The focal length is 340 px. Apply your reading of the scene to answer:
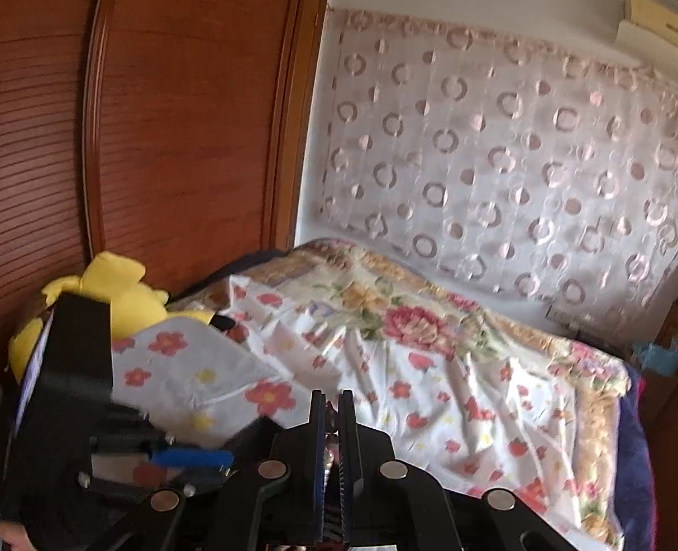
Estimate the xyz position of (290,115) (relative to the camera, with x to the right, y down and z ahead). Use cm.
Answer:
(-18.1, -61.7, 120.8)

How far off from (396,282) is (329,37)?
1704 mm

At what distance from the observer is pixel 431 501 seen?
2.42 inches

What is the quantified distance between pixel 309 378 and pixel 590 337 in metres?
1.721

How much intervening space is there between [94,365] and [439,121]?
1.981 m

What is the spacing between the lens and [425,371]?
85.1cm

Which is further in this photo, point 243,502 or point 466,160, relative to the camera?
point 466,160

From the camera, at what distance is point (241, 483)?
0.218 ft

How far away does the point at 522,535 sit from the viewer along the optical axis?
48 millimetres

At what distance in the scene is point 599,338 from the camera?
4.978 ft

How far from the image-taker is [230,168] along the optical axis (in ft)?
3.505

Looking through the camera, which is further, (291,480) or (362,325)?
(362,325)

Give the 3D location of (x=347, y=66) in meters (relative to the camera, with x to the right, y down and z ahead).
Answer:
(0.060, -1.320, 1.871)

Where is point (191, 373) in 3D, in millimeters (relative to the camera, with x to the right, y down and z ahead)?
(-178, 114, 375)

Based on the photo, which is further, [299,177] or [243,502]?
[299,177]

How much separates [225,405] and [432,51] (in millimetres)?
2014

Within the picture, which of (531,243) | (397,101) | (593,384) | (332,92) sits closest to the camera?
(593,384)

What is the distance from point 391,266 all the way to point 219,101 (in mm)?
884

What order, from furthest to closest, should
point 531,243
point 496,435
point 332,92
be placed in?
point 332,92
point 531,243
point 496,435

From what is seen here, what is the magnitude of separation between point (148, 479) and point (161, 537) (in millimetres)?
267

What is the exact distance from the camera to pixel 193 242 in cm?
102.9

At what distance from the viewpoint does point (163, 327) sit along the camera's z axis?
17.54 inches

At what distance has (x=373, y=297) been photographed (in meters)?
1.156
